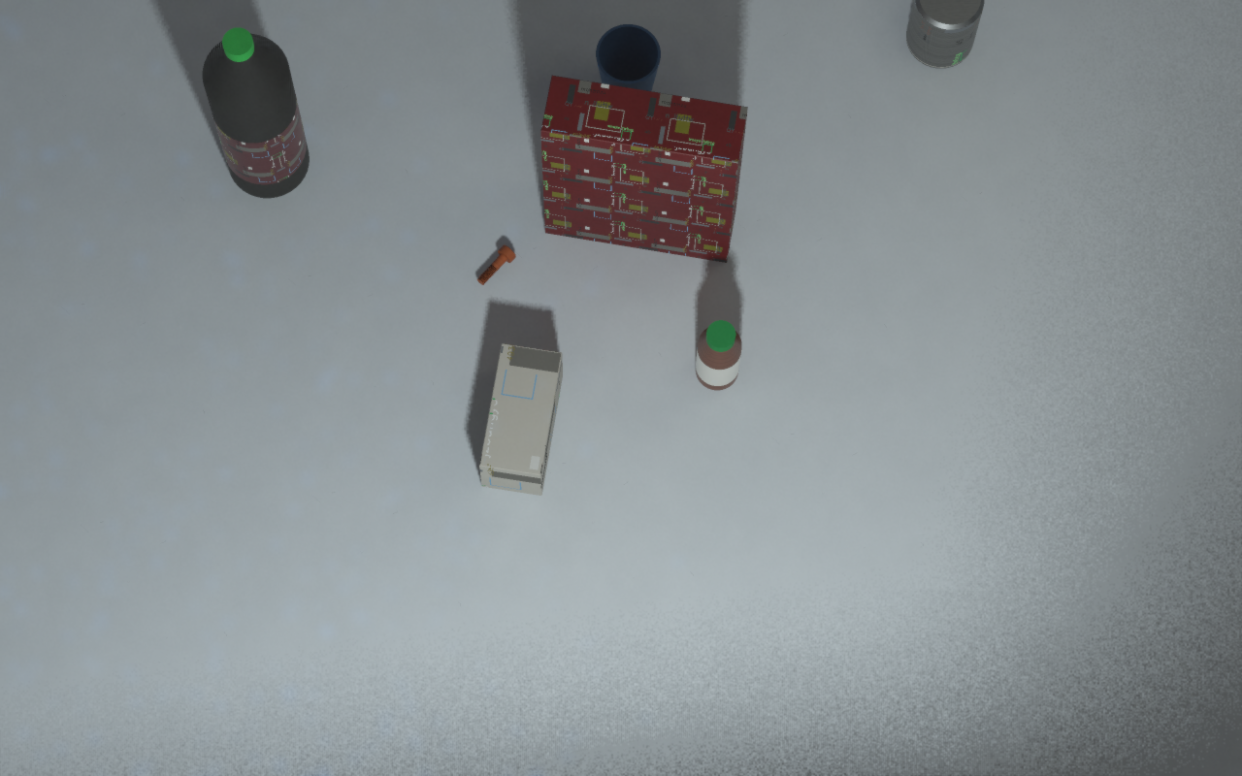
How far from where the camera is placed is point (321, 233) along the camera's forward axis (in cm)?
338.1

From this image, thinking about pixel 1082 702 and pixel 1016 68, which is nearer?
pixel 1082 702

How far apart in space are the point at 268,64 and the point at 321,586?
54.0 cm

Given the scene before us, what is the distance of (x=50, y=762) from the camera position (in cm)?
320.3

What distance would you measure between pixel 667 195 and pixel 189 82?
0.575 metres

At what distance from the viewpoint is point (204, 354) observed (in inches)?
131.43

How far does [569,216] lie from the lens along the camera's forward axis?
3324 millimetres

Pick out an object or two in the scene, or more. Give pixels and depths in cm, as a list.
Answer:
- bottle (256, 113): 317.6 cm
- cup (628, 57): 339.7 cm

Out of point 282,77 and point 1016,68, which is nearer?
point 282,77

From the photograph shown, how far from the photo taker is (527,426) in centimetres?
323.6

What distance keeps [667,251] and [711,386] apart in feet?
0.524

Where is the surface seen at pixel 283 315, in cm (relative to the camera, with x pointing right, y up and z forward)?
(-35.8, 7.7, 335.2)

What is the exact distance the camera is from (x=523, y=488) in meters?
3.276

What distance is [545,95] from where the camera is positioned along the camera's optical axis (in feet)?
11.261

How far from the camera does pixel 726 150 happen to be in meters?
3.107

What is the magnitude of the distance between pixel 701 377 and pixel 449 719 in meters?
0.444

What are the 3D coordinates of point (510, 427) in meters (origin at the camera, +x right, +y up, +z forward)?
(-0.113, -0.040, 3.235)
